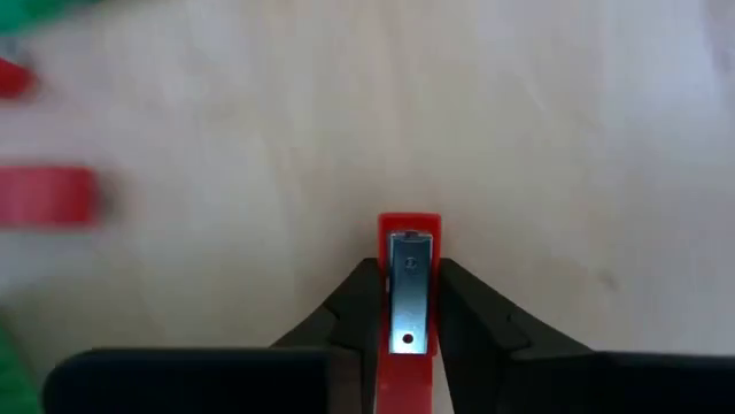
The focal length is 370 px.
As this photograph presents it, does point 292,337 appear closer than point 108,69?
Yes

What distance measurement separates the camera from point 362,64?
4.36 inches

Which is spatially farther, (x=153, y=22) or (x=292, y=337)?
(x=153, y=22)

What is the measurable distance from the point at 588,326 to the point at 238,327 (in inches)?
4.11

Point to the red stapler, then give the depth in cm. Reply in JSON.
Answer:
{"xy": [407, 286], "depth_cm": 9.0}

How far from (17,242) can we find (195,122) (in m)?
0.06

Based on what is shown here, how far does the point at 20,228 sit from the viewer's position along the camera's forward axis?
0.363ft

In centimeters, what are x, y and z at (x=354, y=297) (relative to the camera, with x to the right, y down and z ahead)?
(-0.3, 1.8, 7.8)

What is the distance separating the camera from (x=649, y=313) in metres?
0.11

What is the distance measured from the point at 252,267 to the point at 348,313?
5.0cm

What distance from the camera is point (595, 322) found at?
11.0 centimetres

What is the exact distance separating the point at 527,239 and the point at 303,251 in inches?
2.62

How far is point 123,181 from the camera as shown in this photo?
110mm

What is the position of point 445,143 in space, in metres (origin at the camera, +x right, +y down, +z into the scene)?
(0.022, -0.020, 0.111)

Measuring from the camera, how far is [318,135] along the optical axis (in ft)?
0.36

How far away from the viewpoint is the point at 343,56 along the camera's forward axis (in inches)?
4.36

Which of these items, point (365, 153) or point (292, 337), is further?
point (365, 153)

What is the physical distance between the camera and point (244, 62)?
111 millimetres
